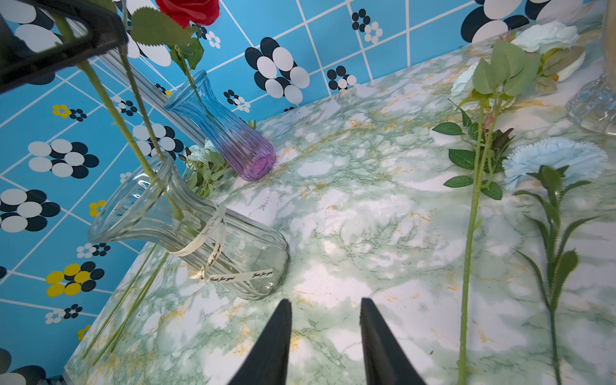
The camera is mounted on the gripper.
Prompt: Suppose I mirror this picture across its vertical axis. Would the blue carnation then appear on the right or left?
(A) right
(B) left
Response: B

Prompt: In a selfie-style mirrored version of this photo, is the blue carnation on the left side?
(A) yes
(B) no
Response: A

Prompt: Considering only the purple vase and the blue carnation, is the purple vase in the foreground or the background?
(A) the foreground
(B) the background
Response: B

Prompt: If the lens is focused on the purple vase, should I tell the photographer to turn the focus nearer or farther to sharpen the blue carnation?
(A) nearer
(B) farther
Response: A

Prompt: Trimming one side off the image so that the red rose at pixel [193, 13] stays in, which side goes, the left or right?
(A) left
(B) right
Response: B

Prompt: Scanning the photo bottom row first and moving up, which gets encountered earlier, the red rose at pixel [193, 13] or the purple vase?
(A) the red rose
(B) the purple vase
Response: B

